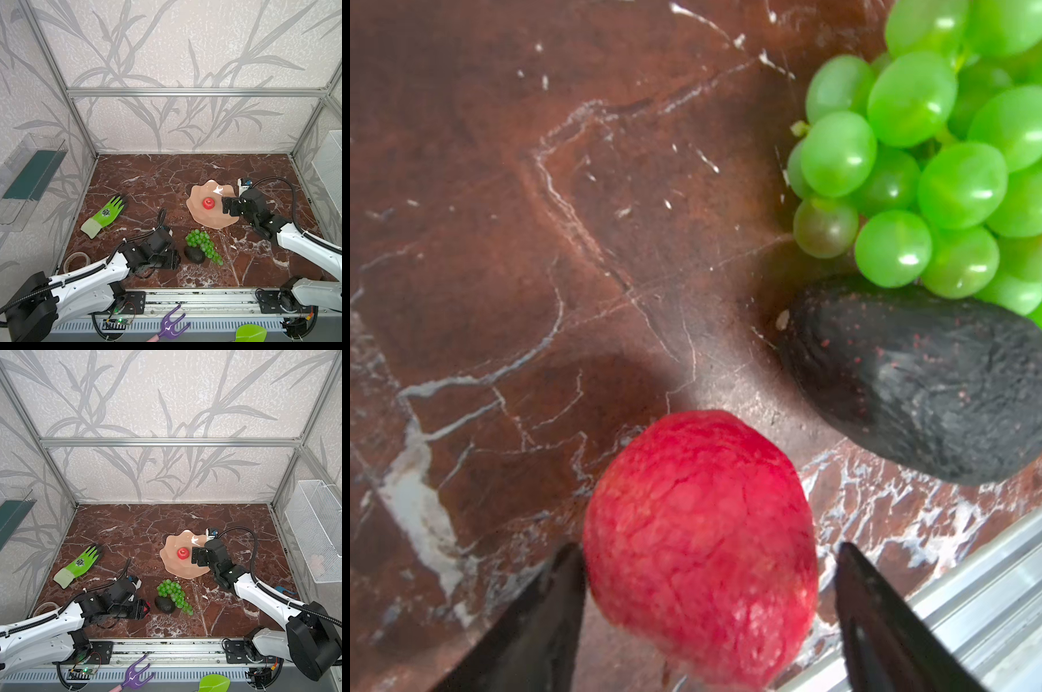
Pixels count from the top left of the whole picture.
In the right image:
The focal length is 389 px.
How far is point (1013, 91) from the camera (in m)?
0.092
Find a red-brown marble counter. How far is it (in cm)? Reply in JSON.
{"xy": [397, 239], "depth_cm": 9.2}
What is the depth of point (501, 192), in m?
0.099
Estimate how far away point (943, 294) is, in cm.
10.5
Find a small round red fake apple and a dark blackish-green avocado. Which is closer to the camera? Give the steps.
Small round red fake apple: pixel (699, 545), depth ≈ 7.5 cm
Dark blackish-green avocado: pixel (930, 384), depth ≈ 9.9 cm
Comparison: 7.5 < 9.9
Closer: small round red fake apple
